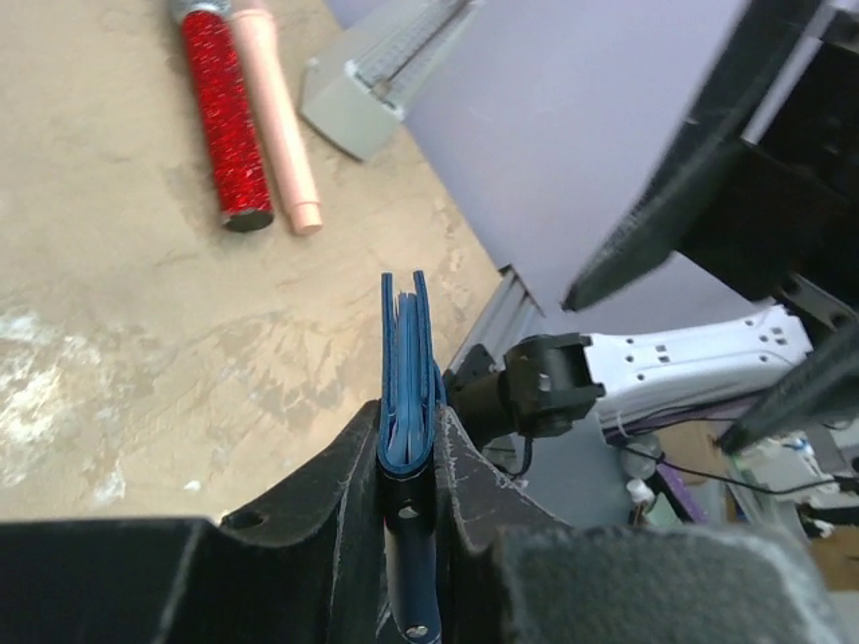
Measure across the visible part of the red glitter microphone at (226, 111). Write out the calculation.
Actual size ≈ 3.7 cm
Edge pixels: (202, 117), (248, 106)
Apparent size = √((248 − 202)² + (117 − 106)²) = 47 px
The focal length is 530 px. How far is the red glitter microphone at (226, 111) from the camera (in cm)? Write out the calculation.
Depth = focal length × actual size / apparent size = 530 × 3.7 / 47 = 41.7 cm
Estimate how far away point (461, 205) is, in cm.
75.2
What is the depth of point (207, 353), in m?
0.36
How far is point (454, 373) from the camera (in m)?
0.58
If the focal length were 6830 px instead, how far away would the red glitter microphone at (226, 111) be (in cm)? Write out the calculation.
Depth = focal length × actual size / apparent size = 6830 × 3.7 / 47 = 537.7 cm
